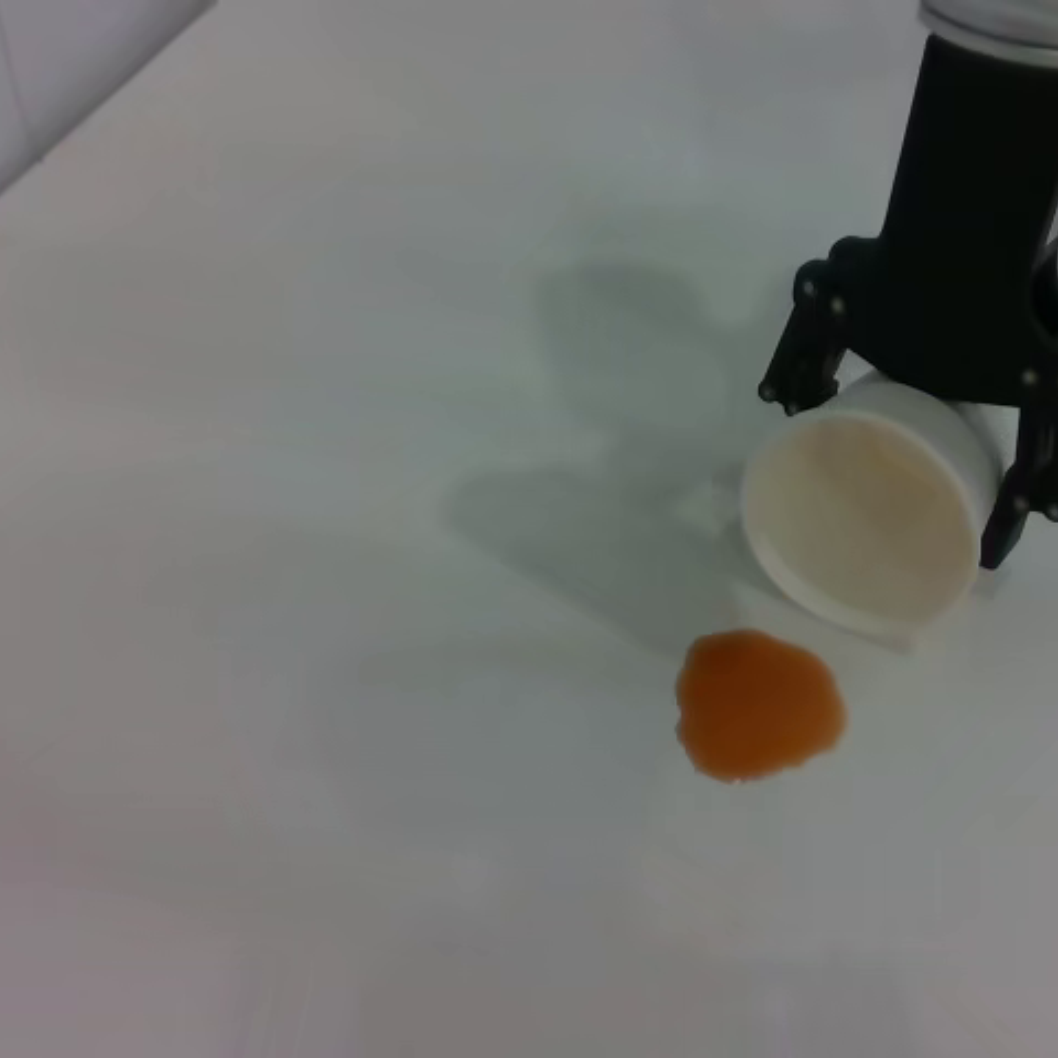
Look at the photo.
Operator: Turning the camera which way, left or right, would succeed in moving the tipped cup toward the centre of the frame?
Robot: right
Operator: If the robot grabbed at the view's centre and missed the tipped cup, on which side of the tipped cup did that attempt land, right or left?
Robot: left
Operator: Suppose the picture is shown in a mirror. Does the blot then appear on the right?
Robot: no
